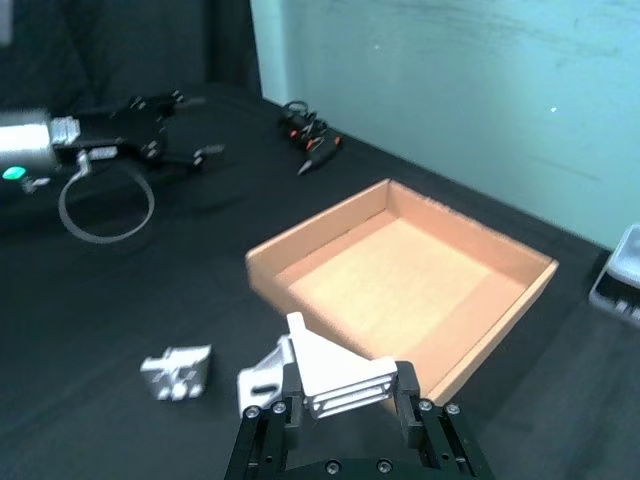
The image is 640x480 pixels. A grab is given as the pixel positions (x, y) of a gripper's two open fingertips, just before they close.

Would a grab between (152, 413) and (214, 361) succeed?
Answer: No

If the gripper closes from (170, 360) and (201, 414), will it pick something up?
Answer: Yes

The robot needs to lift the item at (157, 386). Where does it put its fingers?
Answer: [[140, 367], [230, 383]]

